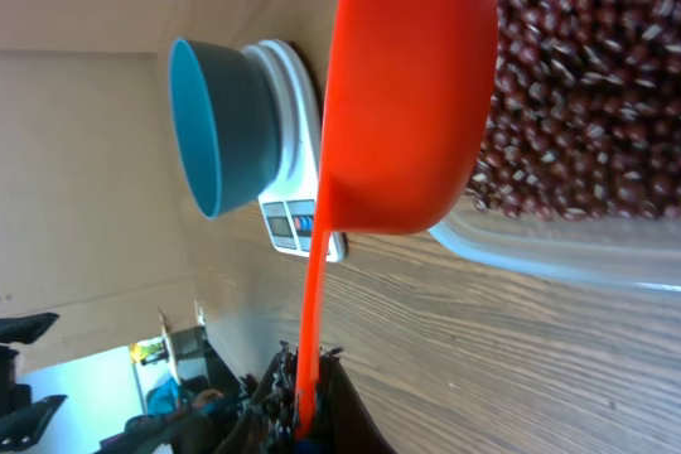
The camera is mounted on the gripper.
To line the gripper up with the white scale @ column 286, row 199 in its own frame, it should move 1.3in left and 3.2in down.
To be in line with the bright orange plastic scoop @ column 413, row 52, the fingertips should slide 0.8in right.
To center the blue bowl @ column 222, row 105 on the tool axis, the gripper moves 2.9in left and 0.9in up.
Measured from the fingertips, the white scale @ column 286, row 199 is 13.3in away.
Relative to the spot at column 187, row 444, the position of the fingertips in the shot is higher.
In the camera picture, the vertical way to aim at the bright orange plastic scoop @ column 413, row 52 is up.
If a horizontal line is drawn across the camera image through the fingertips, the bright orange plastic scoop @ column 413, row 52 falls above it.
